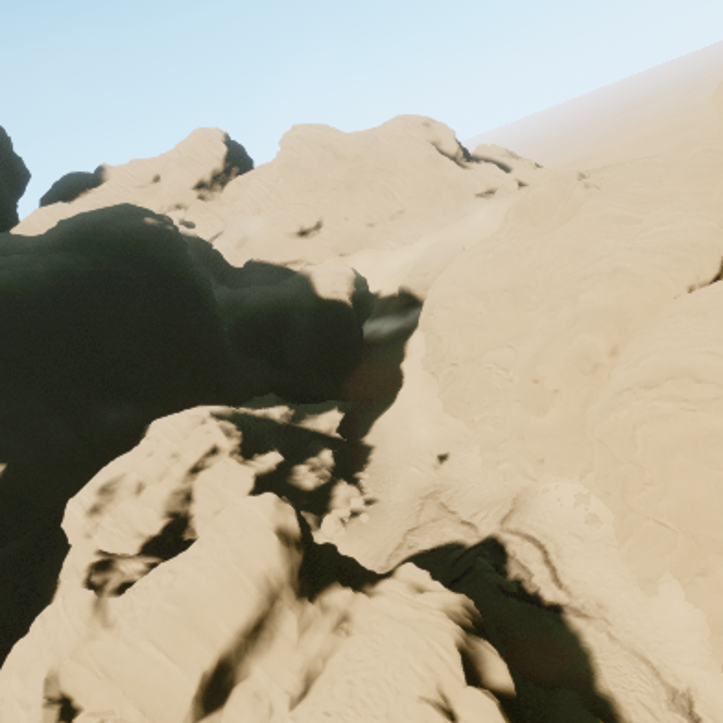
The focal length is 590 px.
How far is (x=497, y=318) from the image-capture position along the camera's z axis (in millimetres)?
45302

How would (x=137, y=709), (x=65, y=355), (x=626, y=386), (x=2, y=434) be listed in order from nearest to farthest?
(x=137, y=709), (x=626, y=386), (x=2, y=434), (x=65, y=355)

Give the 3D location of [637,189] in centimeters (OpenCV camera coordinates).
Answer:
(1961, -1223, 3933)

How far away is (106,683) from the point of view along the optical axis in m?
22.6

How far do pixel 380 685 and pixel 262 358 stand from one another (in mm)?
48512

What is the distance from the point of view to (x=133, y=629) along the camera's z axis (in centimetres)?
2385

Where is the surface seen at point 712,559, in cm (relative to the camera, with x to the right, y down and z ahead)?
(1406, 790, 2232)

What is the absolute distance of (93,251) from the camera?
5871 cm

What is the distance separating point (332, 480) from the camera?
46.4 metres

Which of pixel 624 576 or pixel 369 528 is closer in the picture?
pixel 624 576

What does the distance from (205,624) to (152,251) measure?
1688 inches

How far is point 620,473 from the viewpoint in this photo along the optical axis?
2824 cm

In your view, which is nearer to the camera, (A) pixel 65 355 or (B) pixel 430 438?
(B) pixel 430 438

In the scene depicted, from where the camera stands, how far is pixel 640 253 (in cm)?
3089

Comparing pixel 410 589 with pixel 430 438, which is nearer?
pixel 410 589

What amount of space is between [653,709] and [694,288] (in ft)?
64.4

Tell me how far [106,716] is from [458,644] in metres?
12.3

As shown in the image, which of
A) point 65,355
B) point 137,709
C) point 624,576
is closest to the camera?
point 137,709

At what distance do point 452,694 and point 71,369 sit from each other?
44.7m

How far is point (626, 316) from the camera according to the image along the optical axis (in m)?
30.7

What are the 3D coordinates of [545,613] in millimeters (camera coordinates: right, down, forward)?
(9326, 12585, 29177)

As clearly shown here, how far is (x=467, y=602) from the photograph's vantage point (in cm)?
2579

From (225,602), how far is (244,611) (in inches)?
31.4
